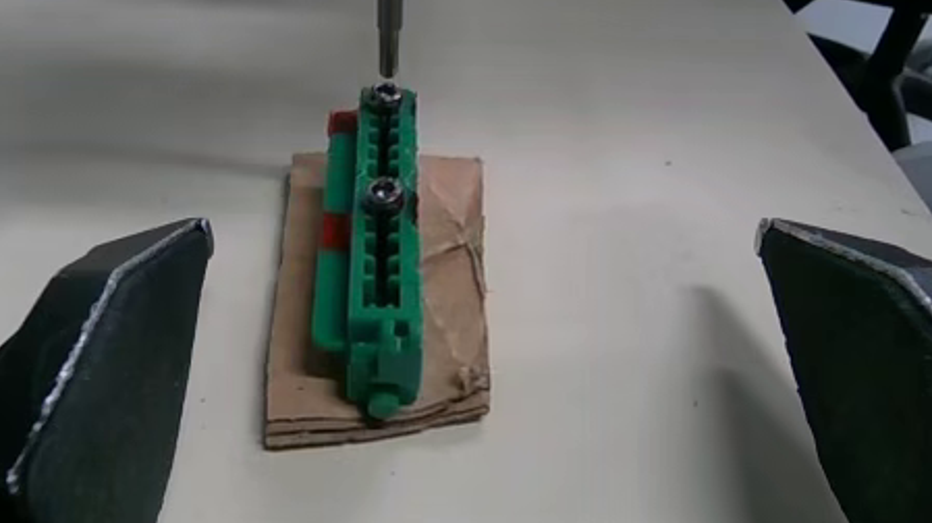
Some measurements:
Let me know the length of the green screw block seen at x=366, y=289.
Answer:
0.042 m
